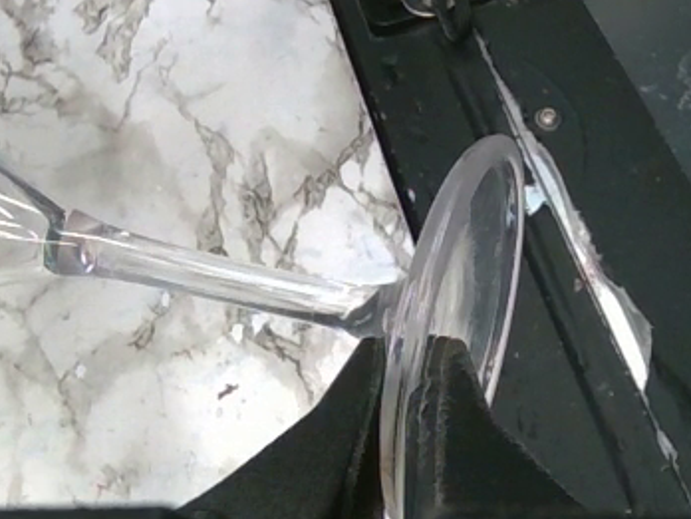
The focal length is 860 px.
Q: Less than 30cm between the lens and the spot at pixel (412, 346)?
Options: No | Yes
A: Yes
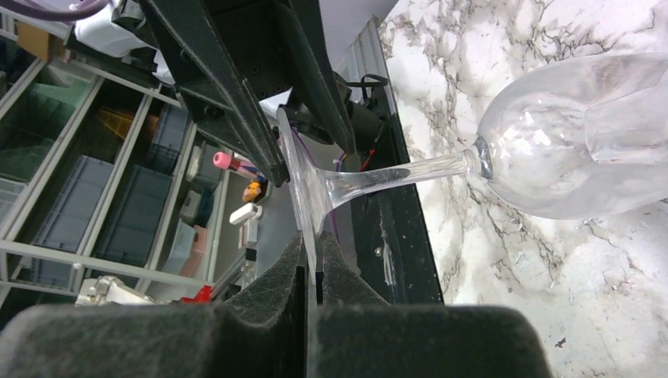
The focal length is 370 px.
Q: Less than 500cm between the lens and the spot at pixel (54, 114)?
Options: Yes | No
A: Yes
